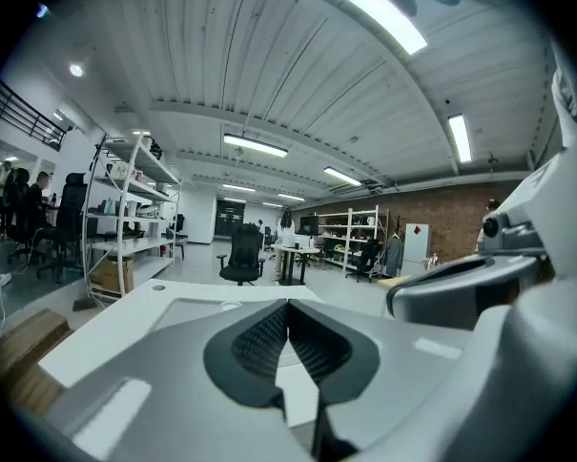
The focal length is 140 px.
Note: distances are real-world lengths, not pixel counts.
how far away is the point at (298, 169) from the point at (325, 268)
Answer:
297 cm
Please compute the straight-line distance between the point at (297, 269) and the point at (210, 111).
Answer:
371 cm
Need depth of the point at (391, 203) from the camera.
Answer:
348 cm
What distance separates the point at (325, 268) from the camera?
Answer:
415 cm
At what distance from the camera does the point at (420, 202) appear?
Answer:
278 cm
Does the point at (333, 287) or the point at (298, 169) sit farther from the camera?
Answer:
The point at (298, 169)
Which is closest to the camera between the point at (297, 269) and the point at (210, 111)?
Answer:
The point at (210, 111)
